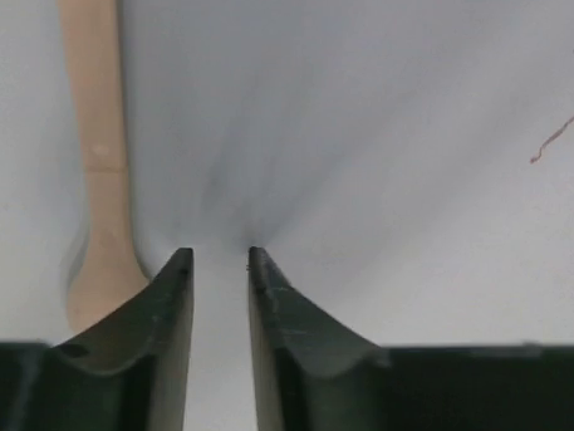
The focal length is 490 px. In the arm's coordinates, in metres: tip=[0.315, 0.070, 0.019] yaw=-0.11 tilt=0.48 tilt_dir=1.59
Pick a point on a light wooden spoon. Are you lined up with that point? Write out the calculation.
Light wooden spoon: pixel (111, 278)
Where the gripper would land: (220, 248)
Error right in the picture ~ -0.036 m
Error up in the picture ~ -0.010 m
Picture right, in the arm's axes = (cos(yaw), sin(yaw)) = (cos(-0.11), sin(-0.11)) = (0.994, -0.110)
Picture up, in the arm's axes = (-sin(yaw), cos(yaw)) = (0.110, 0.994)
Move = error right * picture right + error up * picture up = -0.036 * (0.994, -0.110) + (-0.010) * (0.110, 0.994) = (-0.037, -0.006) m
New position = tip + move = (0.315, 0.070) + (-0.037, -0.006) = (0.278, 0.064) m
Distance to move = sqrt((-0.037)**2 + (-0.006)**2) = 0.037 m
Lined up (within 0.02 m)? 0.037 >= 0.02, so no
